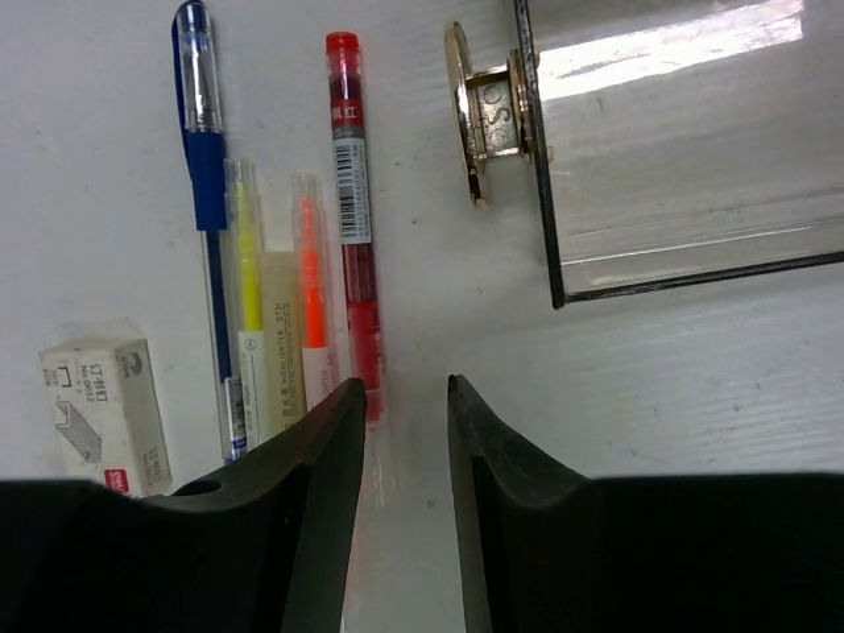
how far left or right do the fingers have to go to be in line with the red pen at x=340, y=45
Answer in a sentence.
Centering the tool tip on the red pen at x=340, y=45 calls for a sideways translation of 2 centimetres to the left.
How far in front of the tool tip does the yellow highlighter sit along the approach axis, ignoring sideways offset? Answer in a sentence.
The forward distance from the fingertips along the gripper's pointing direction to the yellow highlighter is 6 centimetres.
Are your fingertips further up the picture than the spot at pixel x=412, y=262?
No.
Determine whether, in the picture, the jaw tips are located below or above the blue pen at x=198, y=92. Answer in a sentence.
In the picture, the jaw tips are below the blue pen at x=198, y=92.
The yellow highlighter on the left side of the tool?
Yes
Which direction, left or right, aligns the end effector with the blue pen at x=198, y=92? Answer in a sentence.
Compared with the jaws, the blue pen at x=198, y=92 is off to the left.
